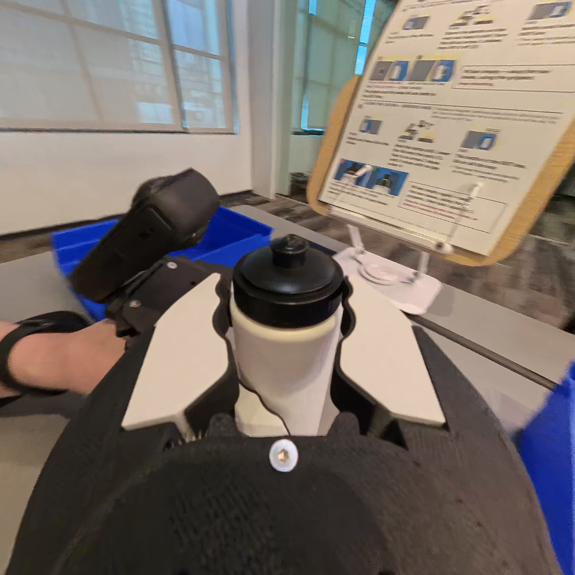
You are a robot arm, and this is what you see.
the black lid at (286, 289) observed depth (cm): 11.9
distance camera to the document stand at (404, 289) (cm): 49.4
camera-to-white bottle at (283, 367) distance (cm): 13.7
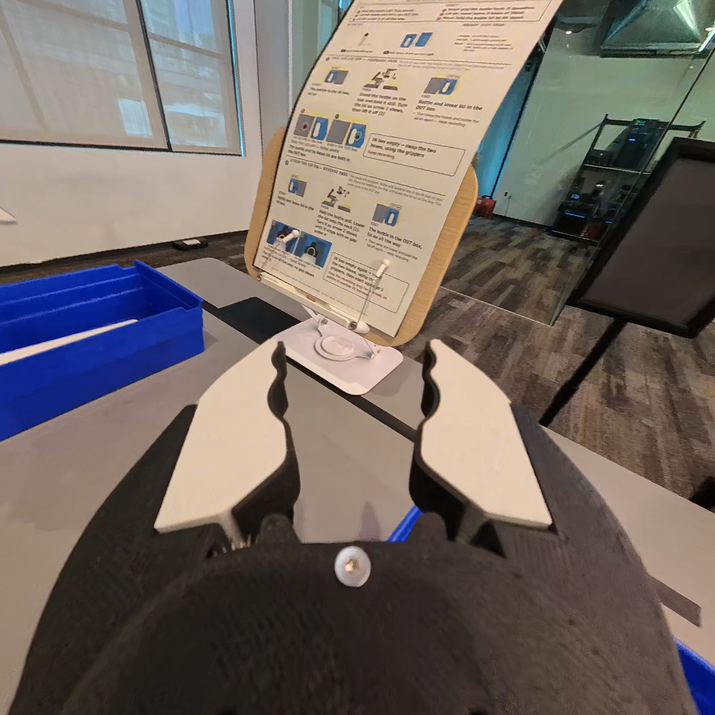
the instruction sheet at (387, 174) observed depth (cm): 37.1
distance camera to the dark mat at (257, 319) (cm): 63.8
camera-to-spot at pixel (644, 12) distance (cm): 382.9
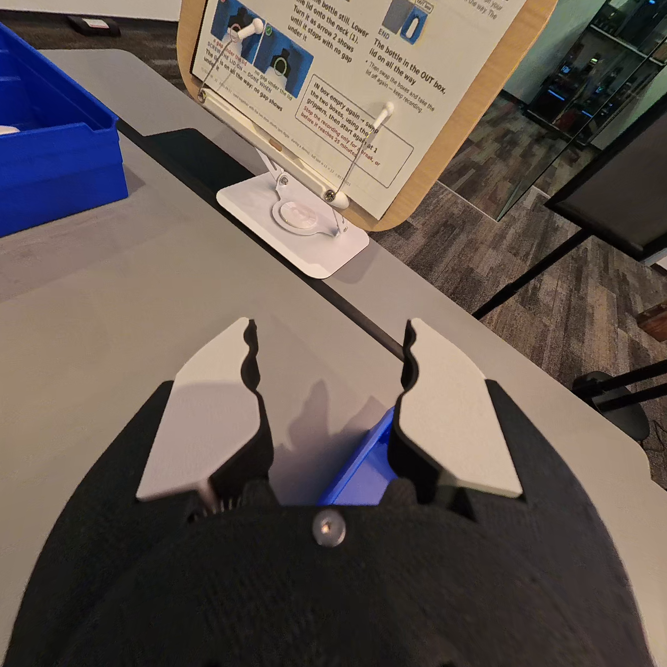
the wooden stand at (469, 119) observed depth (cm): 23.8
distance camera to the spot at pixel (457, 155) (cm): 293.1
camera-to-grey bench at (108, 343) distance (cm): 28.5
